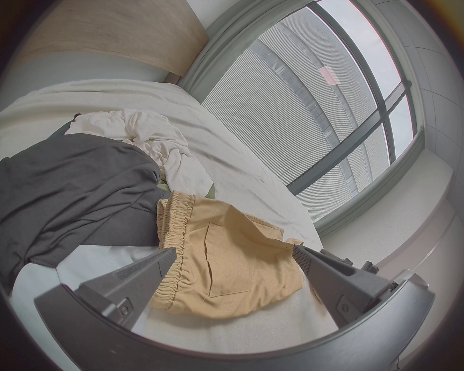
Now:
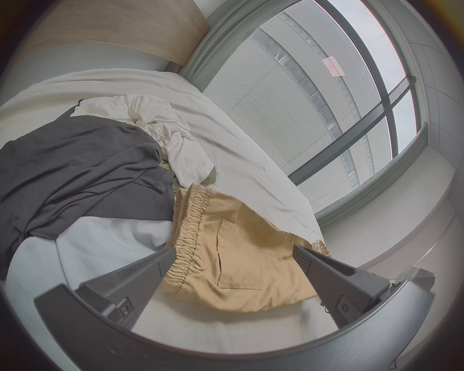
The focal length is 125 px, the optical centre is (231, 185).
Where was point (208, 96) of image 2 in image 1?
[206, 108]
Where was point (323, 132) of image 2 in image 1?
[320, 140]
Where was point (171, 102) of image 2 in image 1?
[170, 115]
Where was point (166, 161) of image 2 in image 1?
[164, 181]
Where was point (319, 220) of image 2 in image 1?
[318, 229]
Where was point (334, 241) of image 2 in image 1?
[334, 250]
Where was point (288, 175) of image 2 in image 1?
[287, 185]
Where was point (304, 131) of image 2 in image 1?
[302, 141]
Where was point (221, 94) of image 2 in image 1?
[220, 105]
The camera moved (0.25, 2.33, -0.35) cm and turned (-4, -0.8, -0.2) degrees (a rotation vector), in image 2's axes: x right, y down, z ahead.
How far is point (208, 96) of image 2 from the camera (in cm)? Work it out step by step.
Match in image 1: (206, 108)
Lens distortion: too large to triangulate
Estimated depth: about 101.1 cm
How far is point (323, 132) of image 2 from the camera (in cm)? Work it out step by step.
Match in image 1: (320, 140)
Lens distortion: too large to triangulate
Estimated depth: about 105.8 cm
